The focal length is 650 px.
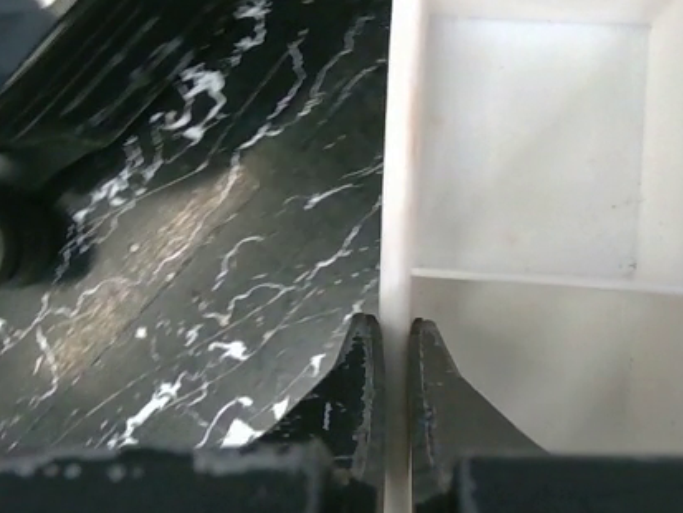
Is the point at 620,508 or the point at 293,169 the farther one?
the point at 293,169

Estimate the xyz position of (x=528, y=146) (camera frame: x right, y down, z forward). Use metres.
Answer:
(0.046, -0.027, 0.156)

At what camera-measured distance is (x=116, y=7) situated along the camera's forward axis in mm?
274

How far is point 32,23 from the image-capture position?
1.250 feet

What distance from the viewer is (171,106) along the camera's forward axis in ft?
1.248

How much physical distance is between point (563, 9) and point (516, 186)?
0.045 m

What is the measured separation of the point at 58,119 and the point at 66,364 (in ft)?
0.491

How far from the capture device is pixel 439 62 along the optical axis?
0.523 feet

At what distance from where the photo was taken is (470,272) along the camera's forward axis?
0.151 m

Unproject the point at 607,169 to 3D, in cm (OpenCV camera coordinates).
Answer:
(6.6, -2.2, 15.4)

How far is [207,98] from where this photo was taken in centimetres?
37.7

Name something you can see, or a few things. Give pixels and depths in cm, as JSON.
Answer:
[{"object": "white organizer", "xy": [530, 121], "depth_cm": 15.7}]

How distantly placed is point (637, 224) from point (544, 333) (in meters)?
0.036

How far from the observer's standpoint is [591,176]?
154 millimetres

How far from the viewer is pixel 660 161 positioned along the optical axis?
0.491 feet

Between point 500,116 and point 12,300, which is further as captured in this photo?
point 12,300

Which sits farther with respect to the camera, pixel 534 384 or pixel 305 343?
pixel 305 343

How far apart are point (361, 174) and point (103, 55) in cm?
14.0
